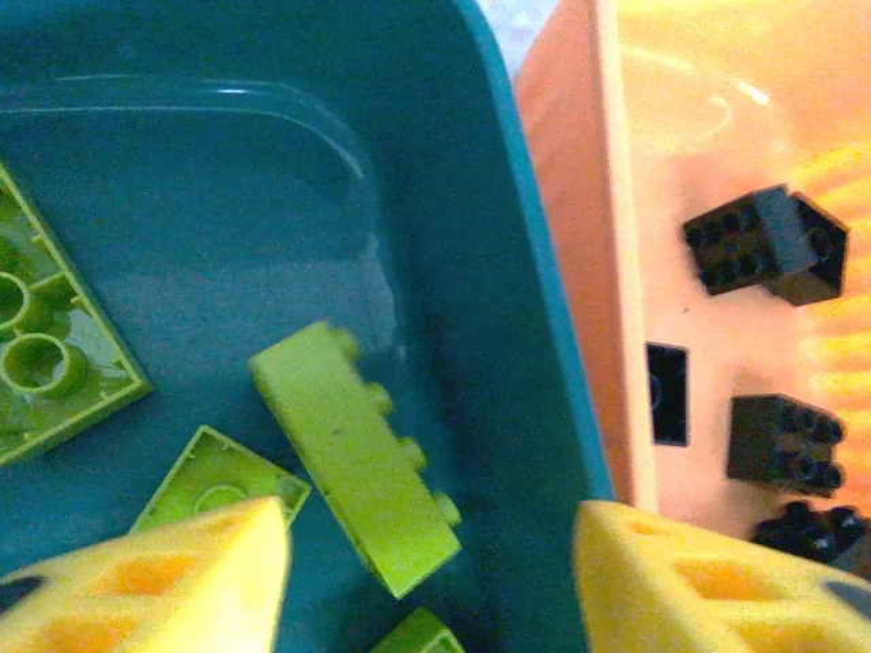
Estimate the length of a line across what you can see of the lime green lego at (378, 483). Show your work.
Actual size ≈ 6.4 cm
Opposite edges: (289, 336), (431, 572)
Size in the image = √((431 − 289)² + (572 − 336)²) = 275 px
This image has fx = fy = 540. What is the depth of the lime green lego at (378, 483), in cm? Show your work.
Distance = focal length × actual size / size in the image = 540 × 6.4 / 275 = 12.6 cm
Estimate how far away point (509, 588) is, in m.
0.14
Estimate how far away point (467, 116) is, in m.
0.12
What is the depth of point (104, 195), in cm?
14.3
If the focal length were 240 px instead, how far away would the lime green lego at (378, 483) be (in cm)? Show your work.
Distance = focal length × actual size / size in the image = 240 × 6.4 / 275 = 5.6 cm
